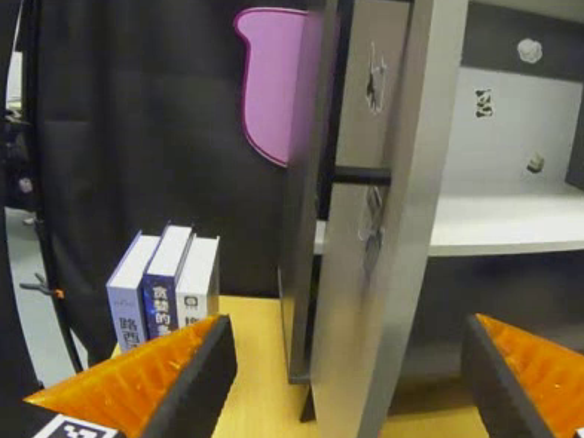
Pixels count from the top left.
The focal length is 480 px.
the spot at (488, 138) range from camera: 0.722 m.
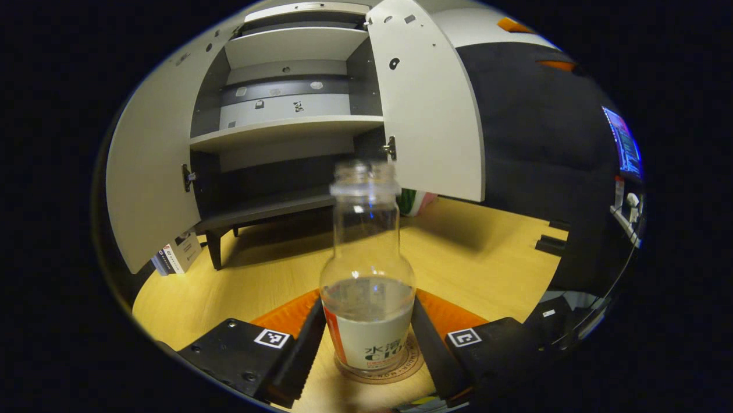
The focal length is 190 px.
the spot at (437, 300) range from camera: 0.114 m.
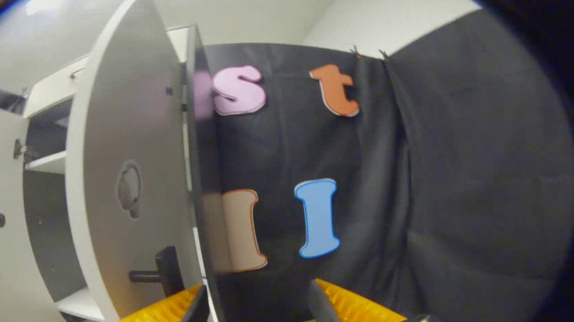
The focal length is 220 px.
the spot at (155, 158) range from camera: 0.201 m.
